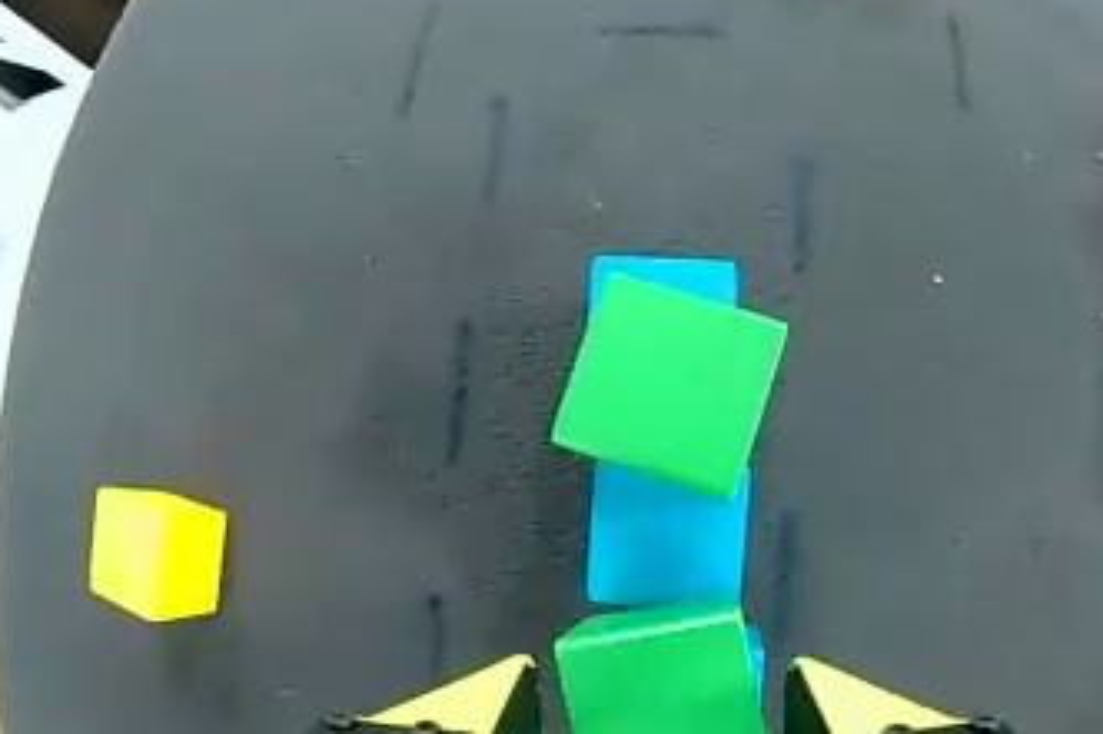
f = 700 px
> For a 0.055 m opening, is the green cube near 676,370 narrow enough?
Yes.
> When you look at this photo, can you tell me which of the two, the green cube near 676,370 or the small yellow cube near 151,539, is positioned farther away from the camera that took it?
The small yellow cube is deeper.
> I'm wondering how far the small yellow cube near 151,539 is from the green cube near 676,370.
Just about 0.14 m.
